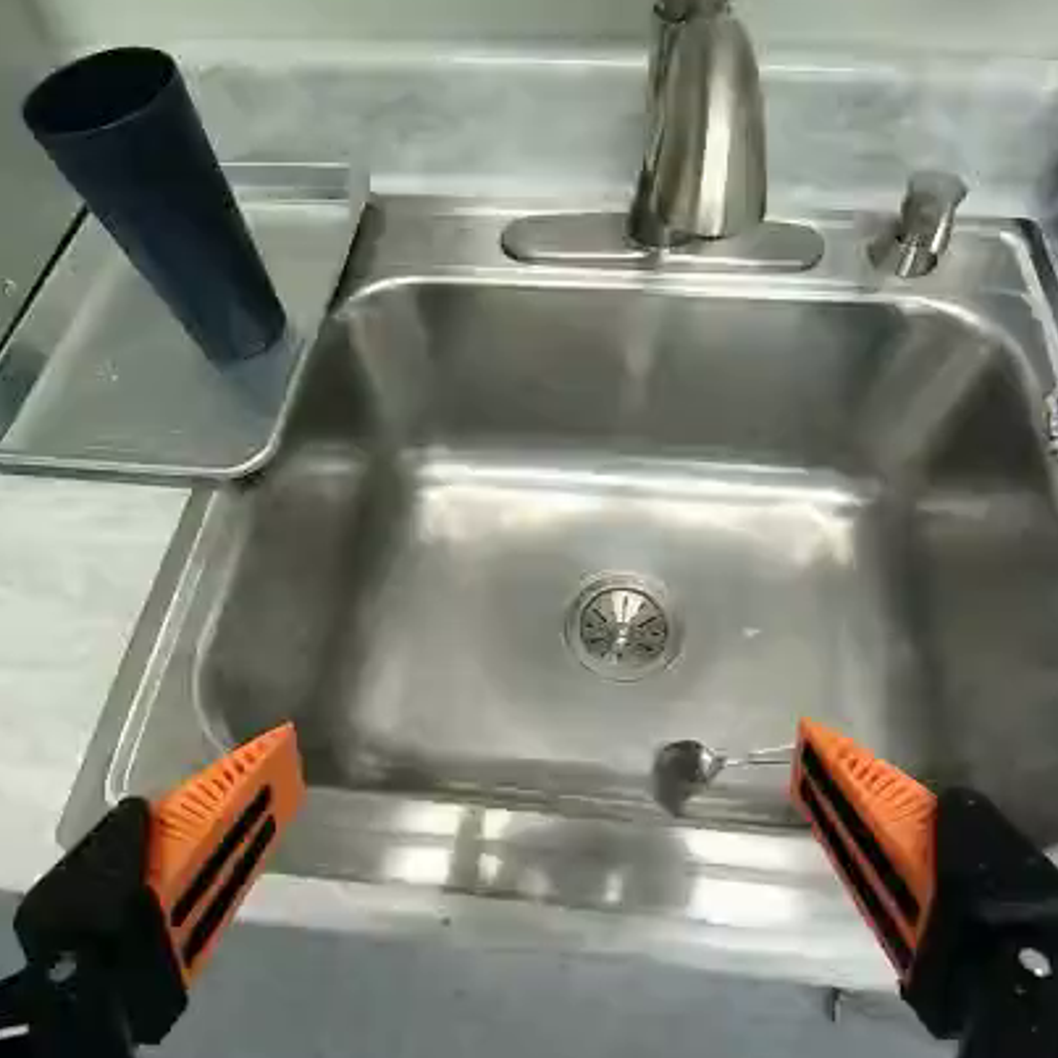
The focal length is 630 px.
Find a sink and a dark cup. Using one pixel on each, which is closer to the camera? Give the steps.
Sink: pixel (468, 573), depth ~ 63.4 cm
Dark cup: pixel (169, 227), depth ~ 37.9 cm
Comparison: 37.9 < 63.4
Closer to the camera: dark cup
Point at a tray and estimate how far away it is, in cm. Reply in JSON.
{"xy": [101, 374], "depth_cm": 47.8}
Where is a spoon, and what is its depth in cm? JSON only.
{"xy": [689, 775], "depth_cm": 54.0}
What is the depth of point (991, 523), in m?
0.470
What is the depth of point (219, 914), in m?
0.139
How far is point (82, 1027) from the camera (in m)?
0.095
